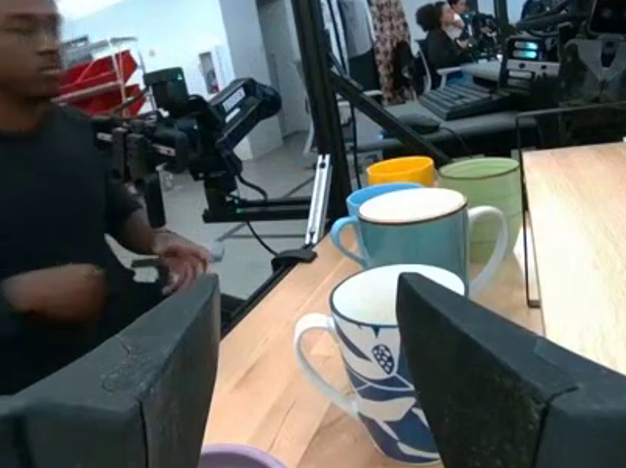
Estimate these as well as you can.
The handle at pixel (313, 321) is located 0.225 meters from the end effector's fingertips.
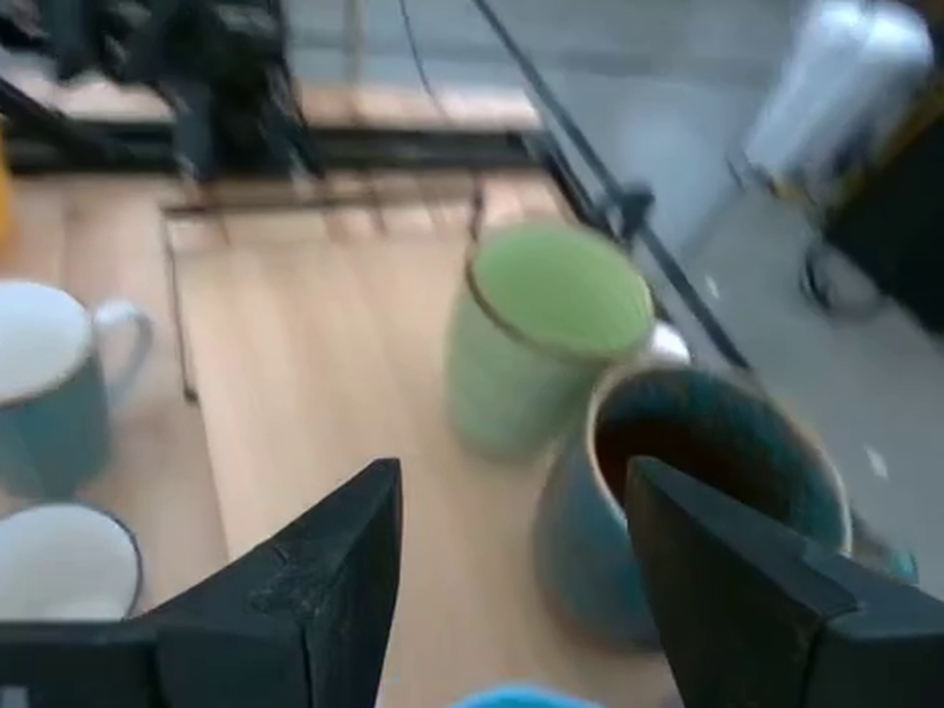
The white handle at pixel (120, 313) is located 0.383 meters from the end effector's fingertips.
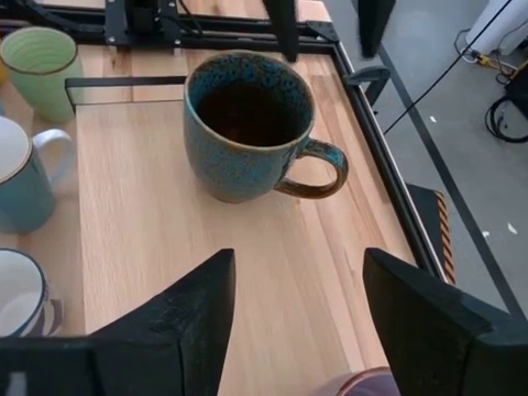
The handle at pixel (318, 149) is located 0.178 meters from the end effector's fingertips.
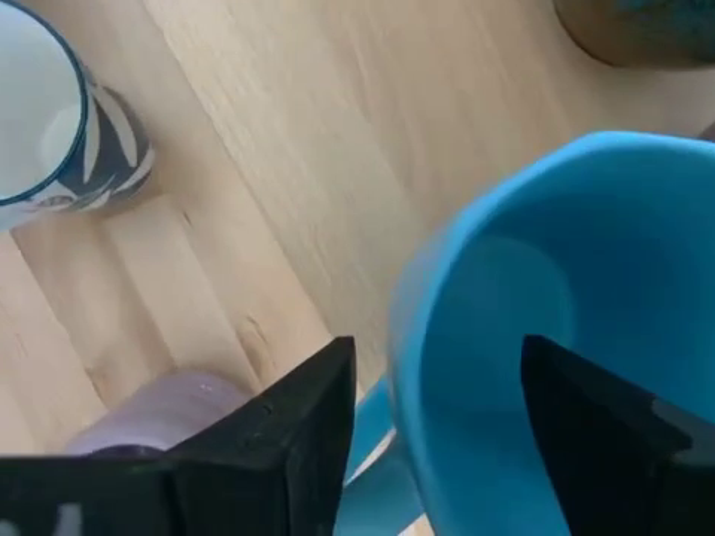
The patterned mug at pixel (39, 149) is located 0.189 meters from the end effector's fingertips.
